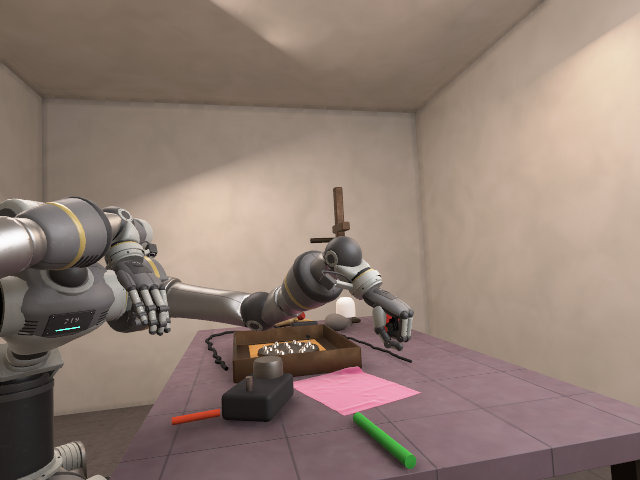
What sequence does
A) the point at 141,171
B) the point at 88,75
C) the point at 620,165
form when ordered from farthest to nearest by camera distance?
the point at 141,171 → the point at 88,75 → the point at 620,165

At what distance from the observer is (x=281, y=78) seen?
9.673 feet

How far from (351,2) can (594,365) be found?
232.7 cm

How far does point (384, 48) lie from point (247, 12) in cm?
95.6

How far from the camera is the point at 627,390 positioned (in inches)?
70.96

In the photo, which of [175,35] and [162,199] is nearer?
[175,35]

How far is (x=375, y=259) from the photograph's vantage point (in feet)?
11.747

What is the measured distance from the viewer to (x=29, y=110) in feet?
9.430

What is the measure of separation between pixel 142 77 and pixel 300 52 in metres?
1.204

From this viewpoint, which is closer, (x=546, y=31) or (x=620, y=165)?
(x=620, y=165)

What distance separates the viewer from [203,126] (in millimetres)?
3328

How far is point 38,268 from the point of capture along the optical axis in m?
0.562

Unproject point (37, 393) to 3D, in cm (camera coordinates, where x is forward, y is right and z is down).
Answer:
(92.5, -68.3, 37.1)

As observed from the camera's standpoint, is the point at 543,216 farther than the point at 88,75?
No

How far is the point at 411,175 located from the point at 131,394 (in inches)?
122.34

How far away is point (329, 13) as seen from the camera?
7.252 ft

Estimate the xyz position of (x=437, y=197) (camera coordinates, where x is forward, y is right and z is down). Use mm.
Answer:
(3415, 1049, -380)

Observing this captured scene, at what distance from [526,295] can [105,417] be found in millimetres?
3088

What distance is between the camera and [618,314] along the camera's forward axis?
1.832m

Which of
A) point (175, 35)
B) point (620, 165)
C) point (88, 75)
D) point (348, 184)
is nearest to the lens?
point (620, 165)

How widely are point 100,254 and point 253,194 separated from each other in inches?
109.66

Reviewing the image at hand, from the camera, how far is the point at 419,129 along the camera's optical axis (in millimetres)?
3696

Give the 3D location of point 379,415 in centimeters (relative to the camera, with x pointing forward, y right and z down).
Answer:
(84.3, 13.1, 38.7)
